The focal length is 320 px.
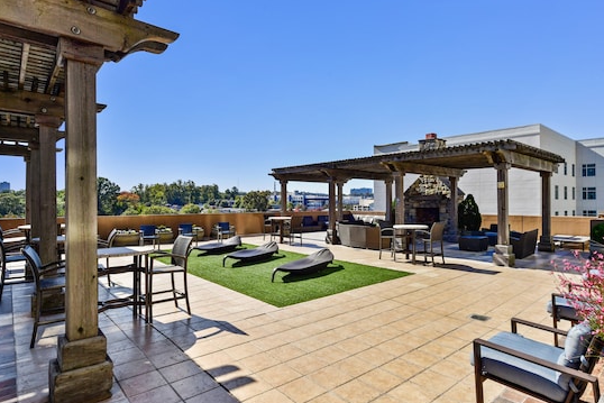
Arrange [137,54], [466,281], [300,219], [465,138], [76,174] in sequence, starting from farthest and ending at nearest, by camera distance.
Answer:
1. [465,138]
2. [300,219]
3. [466,281]
4. [137,54]
5. [76,174]

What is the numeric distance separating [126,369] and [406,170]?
29.5 feet

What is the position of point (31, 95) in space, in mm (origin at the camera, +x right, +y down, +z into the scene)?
(-3913, -1536, 4944)

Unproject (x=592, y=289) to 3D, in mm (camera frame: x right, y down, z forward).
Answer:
(1863, 561, 1986)

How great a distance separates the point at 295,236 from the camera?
1554 cm

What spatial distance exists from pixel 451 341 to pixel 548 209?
882cm

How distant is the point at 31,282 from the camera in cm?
648

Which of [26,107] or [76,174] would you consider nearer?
[76,174]

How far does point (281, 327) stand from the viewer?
13.2 feet

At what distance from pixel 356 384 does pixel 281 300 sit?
255cm

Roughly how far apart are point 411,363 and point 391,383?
1.47 ft

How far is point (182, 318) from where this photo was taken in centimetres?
445

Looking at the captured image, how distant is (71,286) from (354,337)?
8.98 ft

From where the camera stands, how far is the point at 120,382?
2.82 m

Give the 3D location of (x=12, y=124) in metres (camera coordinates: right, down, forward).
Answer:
(-5.85, -1.57, 6.93)

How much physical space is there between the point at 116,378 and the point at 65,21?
2891mm

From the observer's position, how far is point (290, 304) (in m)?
4.89

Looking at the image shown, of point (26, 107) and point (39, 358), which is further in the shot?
point (26, 107)

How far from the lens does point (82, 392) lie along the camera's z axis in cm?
250

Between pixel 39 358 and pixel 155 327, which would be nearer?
pixel 39 358

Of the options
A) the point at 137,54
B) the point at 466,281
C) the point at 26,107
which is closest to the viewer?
the point at 137,54

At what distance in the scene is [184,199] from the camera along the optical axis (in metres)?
71.4

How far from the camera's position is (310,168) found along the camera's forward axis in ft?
41.3
